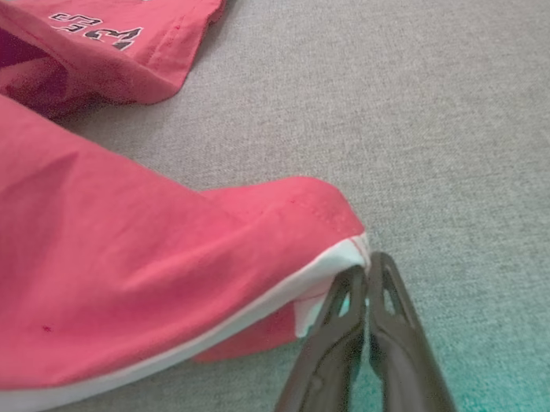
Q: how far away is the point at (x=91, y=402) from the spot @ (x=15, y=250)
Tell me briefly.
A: Straight-line distance, the spot @ (x=15, y=250) to the point at (x=91, y=402): 4.8 centimetres.
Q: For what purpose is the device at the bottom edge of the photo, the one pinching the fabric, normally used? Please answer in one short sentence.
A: It is normally used to grasp and hold objects.
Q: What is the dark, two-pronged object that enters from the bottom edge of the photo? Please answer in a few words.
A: The jaws of a gripper
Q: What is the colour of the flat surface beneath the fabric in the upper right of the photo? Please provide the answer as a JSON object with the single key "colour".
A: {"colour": "grey"}
